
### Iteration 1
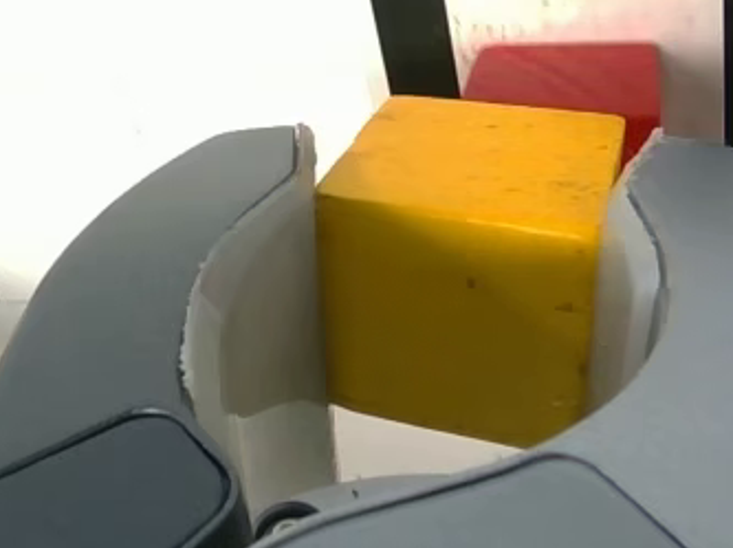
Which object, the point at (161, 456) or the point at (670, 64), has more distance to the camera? The point at (670, 64)
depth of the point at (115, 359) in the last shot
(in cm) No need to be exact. 8 cm

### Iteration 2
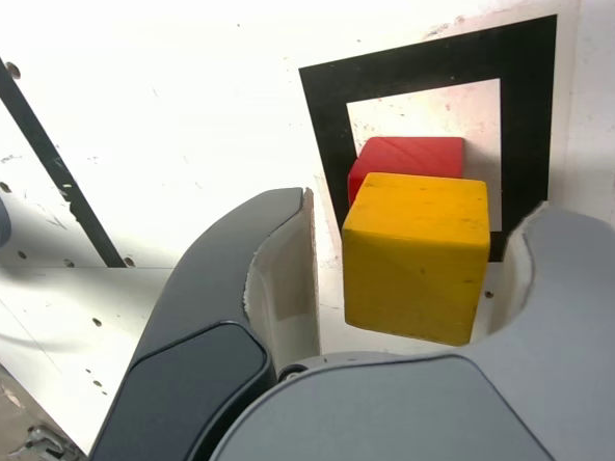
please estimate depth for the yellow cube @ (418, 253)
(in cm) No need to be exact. 11 cm
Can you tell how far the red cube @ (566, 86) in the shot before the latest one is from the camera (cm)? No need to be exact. 19 cm
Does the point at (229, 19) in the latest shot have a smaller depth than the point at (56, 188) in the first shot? Yes

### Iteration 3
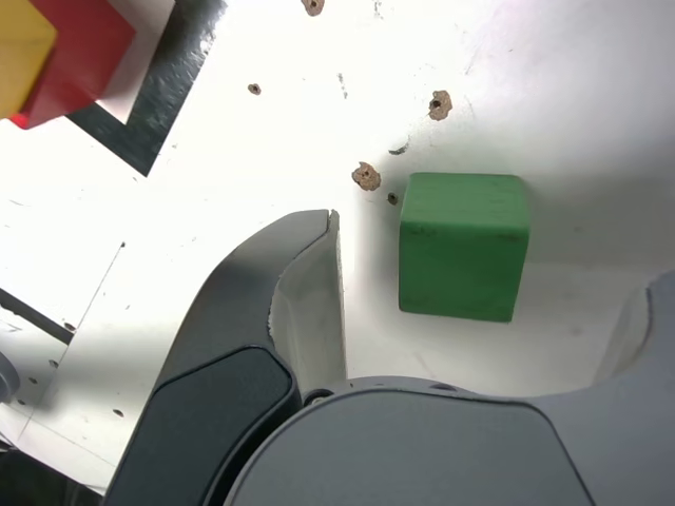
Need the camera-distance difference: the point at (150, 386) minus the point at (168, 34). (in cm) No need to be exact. 16 cm
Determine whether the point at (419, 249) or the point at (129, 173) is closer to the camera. The point at (419, 249)
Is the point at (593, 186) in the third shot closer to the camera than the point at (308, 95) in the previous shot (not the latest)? Yes

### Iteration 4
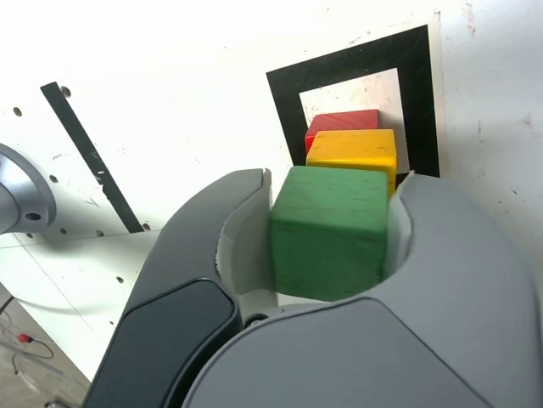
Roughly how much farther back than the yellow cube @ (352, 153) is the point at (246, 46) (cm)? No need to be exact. 6 cm
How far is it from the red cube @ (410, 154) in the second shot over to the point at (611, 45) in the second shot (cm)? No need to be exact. 8 cm
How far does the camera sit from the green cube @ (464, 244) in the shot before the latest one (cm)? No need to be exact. 13 cm
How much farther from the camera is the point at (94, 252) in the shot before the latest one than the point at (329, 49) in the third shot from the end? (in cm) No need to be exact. 7 cm
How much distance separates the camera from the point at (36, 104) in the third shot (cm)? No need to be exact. 14 cm
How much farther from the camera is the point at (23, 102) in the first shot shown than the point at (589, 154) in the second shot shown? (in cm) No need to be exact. 9 cm
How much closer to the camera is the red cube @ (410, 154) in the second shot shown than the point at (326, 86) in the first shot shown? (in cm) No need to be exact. 6 cm
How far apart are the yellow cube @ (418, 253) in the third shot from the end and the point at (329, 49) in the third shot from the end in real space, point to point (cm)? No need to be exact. 10 cm
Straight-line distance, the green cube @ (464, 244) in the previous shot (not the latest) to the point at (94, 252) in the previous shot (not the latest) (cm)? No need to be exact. 21 cm
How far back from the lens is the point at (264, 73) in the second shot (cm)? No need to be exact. 18 cm
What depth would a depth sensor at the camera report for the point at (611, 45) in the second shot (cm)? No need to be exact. 14 cm
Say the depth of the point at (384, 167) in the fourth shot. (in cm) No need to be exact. 14 cm
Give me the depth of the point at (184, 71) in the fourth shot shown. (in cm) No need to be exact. 23 cm
